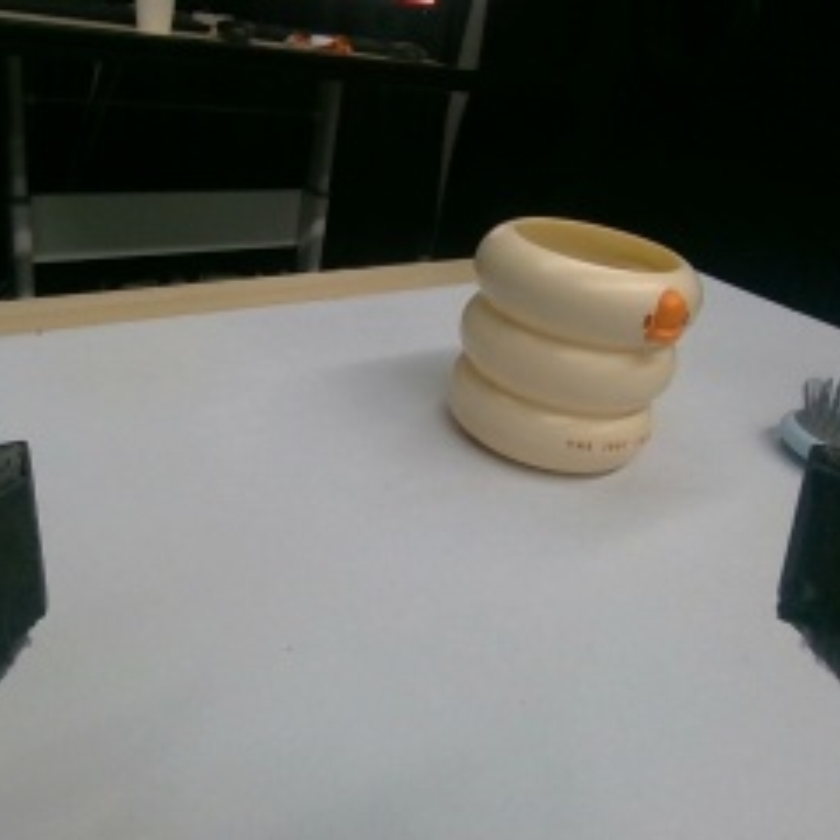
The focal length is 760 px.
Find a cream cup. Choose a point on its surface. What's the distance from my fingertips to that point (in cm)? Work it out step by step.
Where the fingertips would meet: pixel (408, 470), depth: about 11.4 cm
Cream cup: pixel (575, 376), depth: about 32.8 cm
Forward = object depth - fingertip depth = 32.8 - 11.4 = 21.4 cm
Right of the fingertips: about 9.1 cm
Down from the fingertips: about -2.7 cm
Total distance = sqrt(forward^2 + right^2 + down^2) = sqrt(21.4^2 + 9.1^2 + (-2.7)^2) = 23.4 cm
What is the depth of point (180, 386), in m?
0.381
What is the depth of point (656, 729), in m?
0.236
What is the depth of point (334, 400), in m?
0.393
